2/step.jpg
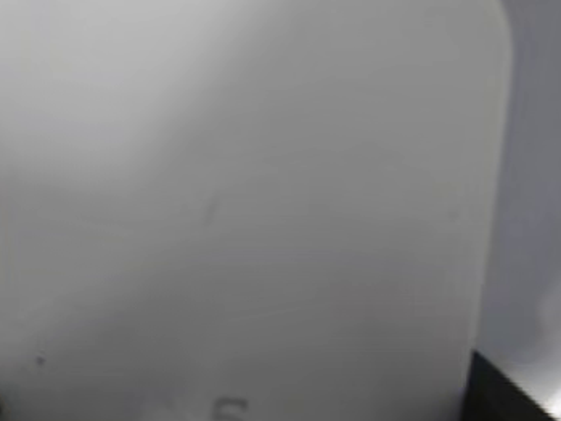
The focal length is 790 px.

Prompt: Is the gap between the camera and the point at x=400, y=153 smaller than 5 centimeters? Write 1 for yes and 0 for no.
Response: 0

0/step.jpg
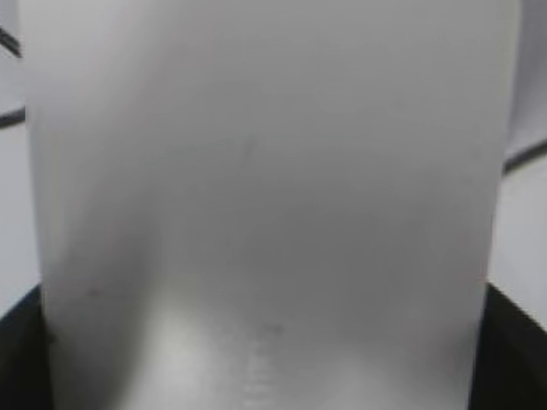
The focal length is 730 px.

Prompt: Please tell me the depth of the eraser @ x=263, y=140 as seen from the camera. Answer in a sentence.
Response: The image puts the eraser @ x=263, y=140 at a depth of 9.5 centimeters.

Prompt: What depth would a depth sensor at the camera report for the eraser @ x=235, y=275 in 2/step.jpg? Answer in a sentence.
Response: The distance from the camera to the eraser @ x=235, y=275 in 2/step.jpg comes out to 9.6 centimeters.

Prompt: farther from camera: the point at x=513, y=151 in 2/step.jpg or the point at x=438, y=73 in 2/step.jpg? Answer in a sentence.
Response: Between the point at x=438, y=73 in 2/step.jpg and the point at x=513, y=151 in 2/step.jpg, the one that lies farther from the camera is the point at x=513, y=151 in 2/step.jpg.

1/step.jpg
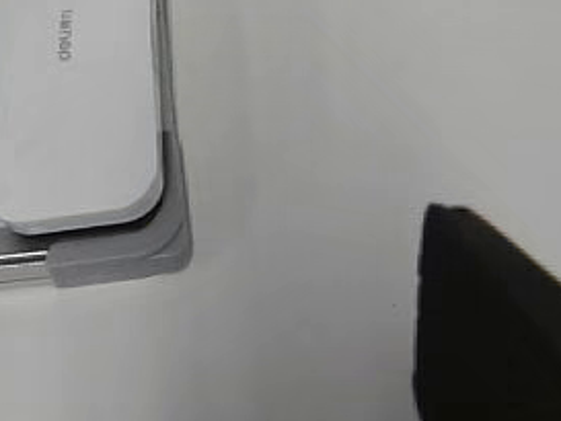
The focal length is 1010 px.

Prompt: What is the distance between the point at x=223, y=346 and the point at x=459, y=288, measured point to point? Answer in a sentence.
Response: distance from the point at x=223, y=346 to the point at x=459, y=288 is roughly 25.1 centimeters

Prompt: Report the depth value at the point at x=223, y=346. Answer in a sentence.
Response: Along the camera's viewing axis, the point at x=223, y=346 is 35.3 centimeters out.

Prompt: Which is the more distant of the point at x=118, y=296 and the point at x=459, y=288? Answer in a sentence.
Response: Seen from the camera, of the point at x=118, y=296 and the point at x=459, y=288 the further one is the point at x=118, y=296.

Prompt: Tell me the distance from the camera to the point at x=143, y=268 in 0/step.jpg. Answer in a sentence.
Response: Relative to the camera, the point at x=143, y=268 in 0/step.jpg sits at a depth of 10.1 centimeters.

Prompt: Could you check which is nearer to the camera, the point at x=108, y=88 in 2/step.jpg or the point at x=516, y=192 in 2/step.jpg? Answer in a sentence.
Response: The point at x=108, y=88 in 2/step.jpg and the point at x=516, y=192 in 2/step.jpg differ in depth, and the closer of them is the point at x=108, y=88 in 2/step.jpg.

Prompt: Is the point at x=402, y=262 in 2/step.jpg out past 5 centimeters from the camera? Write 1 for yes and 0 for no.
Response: 1

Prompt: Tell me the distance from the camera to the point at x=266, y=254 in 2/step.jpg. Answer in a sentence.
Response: The estimated depth of the point at x=266, y=254 in 2/step.jpg from the camera is 9.6 centimeters.

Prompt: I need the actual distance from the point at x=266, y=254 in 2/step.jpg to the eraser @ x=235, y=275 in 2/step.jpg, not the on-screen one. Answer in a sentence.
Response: The vector from the point at x=266, y=254 in 2/step.jpg to the eraser @ x=235, y=275 in 2/step.jpg has a length of 0.5 centimeters.

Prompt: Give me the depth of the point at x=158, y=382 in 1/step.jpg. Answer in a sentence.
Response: From the lens, the point at x=158, y=382 in 1/step.jpg is about 34.8 centimeters away.

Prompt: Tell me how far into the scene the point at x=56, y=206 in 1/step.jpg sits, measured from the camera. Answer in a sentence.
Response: Looking through the camera, the point at x=56, y=206 in 1/step.jpg is about 35.0 centimeters away.

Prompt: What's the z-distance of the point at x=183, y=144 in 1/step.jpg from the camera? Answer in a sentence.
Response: Looking through the camera, the point at x=183, y=144 in 1/step.jpg is about 38.8 centimeters away.

